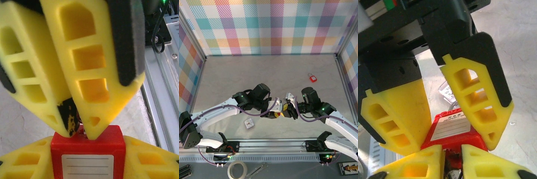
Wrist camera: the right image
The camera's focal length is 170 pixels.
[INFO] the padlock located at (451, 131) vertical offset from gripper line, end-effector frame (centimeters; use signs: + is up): +0.4
